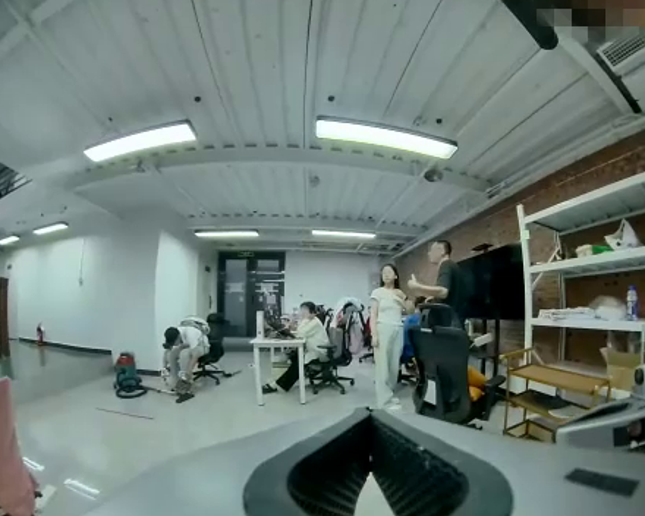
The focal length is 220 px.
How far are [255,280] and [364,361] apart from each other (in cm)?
319.0

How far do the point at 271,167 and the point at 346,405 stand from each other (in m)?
3.036

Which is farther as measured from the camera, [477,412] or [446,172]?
[446,172]

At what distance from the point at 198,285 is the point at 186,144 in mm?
3317

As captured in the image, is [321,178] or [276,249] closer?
[321,178]

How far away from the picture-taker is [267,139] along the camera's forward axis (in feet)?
7.792

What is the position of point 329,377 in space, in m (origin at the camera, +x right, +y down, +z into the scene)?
(0.048, 1.613, 2.737)

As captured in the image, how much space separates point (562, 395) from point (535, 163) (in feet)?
7.978

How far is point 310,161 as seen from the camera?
2430 mm

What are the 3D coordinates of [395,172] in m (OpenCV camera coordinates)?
(0.807, -1.025, 2.475)

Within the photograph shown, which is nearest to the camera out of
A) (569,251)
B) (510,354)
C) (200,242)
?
(510,354)

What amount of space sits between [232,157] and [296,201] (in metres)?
1.534

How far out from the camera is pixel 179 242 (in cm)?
412.1

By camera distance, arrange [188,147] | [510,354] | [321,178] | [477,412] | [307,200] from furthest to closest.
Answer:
1. [307,200]
2. [321,178]
3. [188,147]
4. [510,354]
5. [477,412]

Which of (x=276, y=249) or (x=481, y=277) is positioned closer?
(x=481, y=277)

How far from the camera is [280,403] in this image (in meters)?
2.205

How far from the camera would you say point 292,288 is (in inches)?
205.69

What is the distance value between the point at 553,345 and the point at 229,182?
444.9 cm

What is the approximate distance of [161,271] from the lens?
3.537 meters

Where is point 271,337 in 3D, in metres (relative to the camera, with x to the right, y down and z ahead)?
(-0.612, 0.911, 2.488)

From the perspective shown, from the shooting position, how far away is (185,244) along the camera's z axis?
433.1 centimetres

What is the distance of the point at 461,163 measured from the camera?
2386 mm

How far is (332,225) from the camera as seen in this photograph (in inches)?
174.06
